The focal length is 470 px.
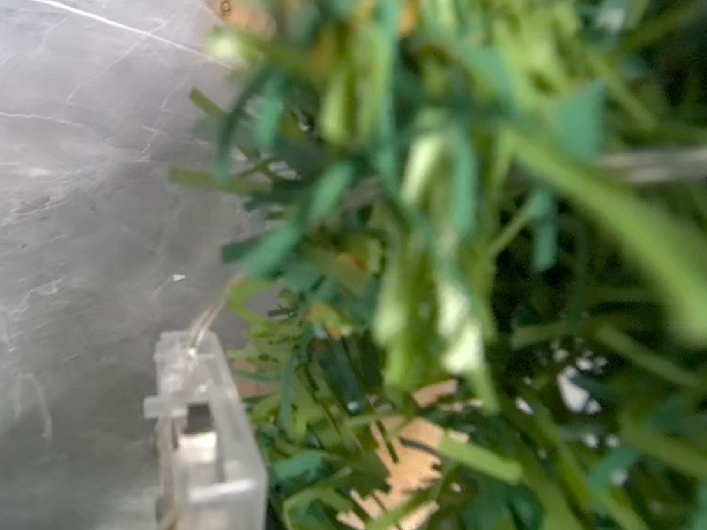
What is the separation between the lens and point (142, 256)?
223 mm

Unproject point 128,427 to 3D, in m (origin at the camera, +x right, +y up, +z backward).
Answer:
(-0.093, -0.064, -0.179)

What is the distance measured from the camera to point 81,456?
0.539ft

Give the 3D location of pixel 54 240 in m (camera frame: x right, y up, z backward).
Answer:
(-0.145, 0.011, -0.200)

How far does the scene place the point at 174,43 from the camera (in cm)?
33.0

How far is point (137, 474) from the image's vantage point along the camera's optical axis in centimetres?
17.3

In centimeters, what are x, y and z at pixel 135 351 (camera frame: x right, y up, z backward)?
(-9.9, -3.7, -19.7)

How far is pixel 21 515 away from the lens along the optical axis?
0.144m

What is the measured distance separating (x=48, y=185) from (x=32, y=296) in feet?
0.207

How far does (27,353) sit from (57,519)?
6.3cm

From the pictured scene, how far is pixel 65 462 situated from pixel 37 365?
4.0 centimetres

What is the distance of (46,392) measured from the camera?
0.167 meters

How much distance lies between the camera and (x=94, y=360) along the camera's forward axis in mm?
184

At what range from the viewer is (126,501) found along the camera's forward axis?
6.54 inches

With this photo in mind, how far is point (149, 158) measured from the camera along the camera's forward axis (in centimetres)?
25.9
